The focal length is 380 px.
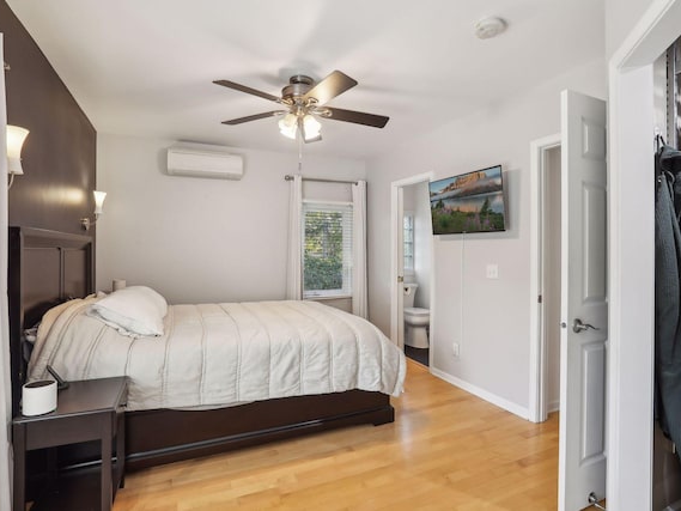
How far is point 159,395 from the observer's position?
2.18m

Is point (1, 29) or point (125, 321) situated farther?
point (125, 321)

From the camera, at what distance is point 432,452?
7.82ft

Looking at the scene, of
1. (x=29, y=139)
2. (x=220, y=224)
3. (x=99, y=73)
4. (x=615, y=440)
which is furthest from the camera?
(x=220, y=224)

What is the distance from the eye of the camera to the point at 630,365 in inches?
59.3

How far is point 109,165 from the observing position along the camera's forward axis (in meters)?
4.07

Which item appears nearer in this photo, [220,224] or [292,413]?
[292,413]

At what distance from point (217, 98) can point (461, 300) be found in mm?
2735

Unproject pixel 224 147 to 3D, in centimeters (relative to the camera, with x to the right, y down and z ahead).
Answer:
(-134, -125, 449)

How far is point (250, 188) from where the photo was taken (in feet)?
15.1

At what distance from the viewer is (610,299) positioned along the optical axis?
5.02 feet

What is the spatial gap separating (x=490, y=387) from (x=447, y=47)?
8.62 feet

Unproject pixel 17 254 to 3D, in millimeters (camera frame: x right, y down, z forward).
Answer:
(-1472, -6, 1803)

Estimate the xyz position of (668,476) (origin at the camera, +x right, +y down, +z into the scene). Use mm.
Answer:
(1525, 1028, 1711)

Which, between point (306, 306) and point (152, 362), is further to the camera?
point (306, 306)

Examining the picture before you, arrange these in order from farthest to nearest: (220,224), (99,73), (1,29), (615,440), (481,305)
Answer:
1. (220,224)
2. (481,305)
3. (99,73)
4. (1,29)
5. (615,440)

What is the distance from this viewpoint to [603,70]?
2.29 meters

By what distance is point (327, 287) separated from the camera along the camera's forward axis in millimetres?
4991

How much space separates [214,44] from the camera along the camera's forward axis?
2278 mm

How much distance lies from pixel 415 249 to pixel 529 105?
2.94 m

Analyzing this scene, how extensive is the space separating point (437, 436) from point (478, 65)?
98.6 inches

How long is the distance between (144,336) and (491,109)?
3.09 meters

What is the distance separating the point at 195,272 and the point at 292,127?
7.87ft
